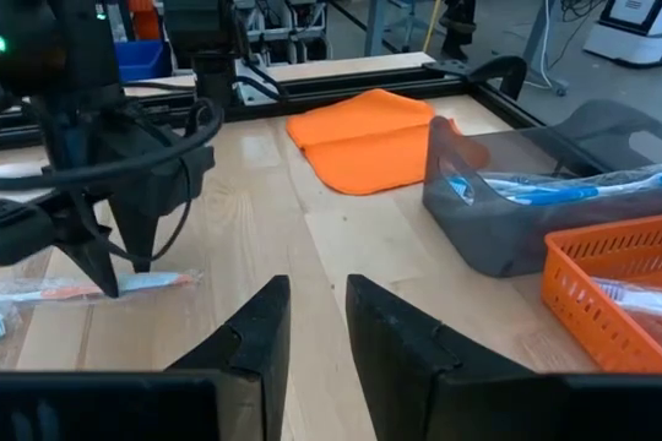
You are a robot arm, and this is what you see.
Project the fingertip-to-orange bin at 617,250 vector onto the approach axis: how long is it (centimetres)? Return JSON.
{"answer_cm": 16.8}

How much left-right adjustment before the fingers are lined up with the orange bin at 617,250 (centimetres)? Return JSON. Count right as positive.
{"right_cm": 24.0}

